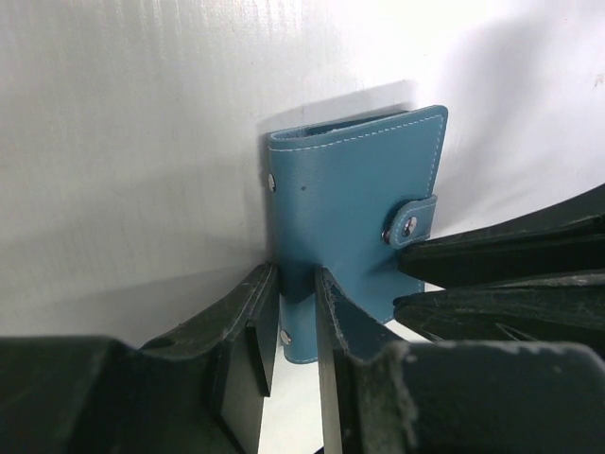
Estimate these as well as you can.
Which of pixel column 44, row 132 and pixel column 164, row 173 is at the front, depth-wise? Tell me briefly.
Pixel column 44, row 132 is nearer the lens.
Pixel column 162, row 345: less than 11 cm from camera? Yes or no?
yes
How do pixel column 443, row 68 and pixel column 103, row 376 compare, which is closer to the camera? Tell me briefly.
Pixel column 103, row 376 is nearer the lens.
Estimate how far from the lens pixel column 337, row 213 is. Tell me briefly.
Looks like 14.2 cm.
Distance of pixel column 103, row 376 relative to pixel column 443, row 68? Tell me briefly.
Close to 18.4 cm.
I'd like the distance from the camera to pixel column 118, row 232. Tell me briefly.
Approximately 11.1 cm.
